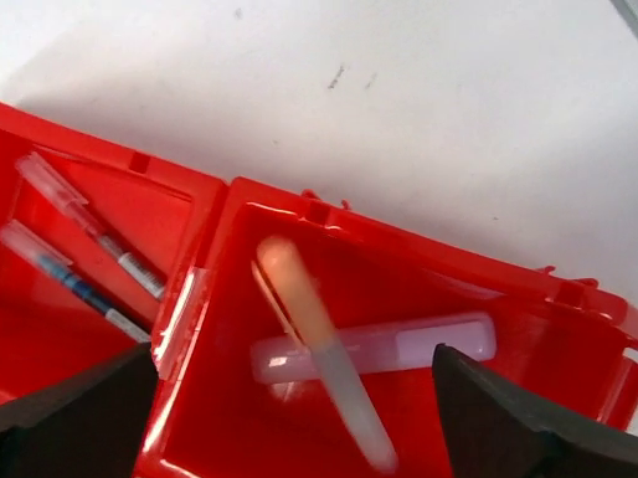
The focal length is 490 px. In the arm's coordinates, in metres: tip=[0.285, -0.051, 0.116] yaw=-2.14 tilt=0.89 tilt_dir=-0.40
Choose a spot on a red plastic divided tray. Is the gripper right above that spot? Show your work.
Red plastic divided tray: pixel (243, 462)
Where the gripper would land: (323, 342)
Gap right in the image ≈ -0.032 m
Gap up in the image ≈ -0.049 m
Image right, in the arm's axes = (cos(yaw), sin(yaw)) = (cos(-2.14), sin(-2.14)) = (-0.539, -0.842)
Image up, in the arm's axes = (-sin(yaw), cos(yaw)) = (0.842, -0.539)
Move = gap right × image right + gap up × image up = -0.032 × (-0.539, -0.842) + (-0.049) × (0.842, -0.539) = (-0.024, 0.053) m
Target = tip + move = (0.285, -0.051) + (-0.024, 0.053) = (0.261, 0.002) m
Length of the move = √((-0.024)² + 0.053²) = 0.058 m
Lined up (within 0.02 m)? 0.058 ≥ 0.02, so no
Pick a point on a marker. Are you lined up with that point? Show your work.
Marker: pixel (15, 235)
Where the gripper would land: (323, 342)
Gap right in the image ≈ -0.185 m
Gap up in the image ≈ 0.054 m
Image right, in the arm's axes = (cos(yaw), sin(yaw)) = (cos(-2.14), sin(-2.14)) = (-0.539, -0.842)
Image up, in the arm's axes = (-sin(yaw), cos(yaw)) = (0.842, -0.539)
Move = gap right × image right + gap up × image up = -0.185 × (-0.539, -0.842) + 0.054 × (0.842, -0.539) = (0.145, 0.127) m
Target = tip + move = (0.285, -0.051) + (0.145, 0.127) = (0.430, 0.076) m
Length of the move = √(0.145² + 0.127²) = 0.193 m
Lined up (within 0.02 m)? 0.193 ≥ 0.02, so no
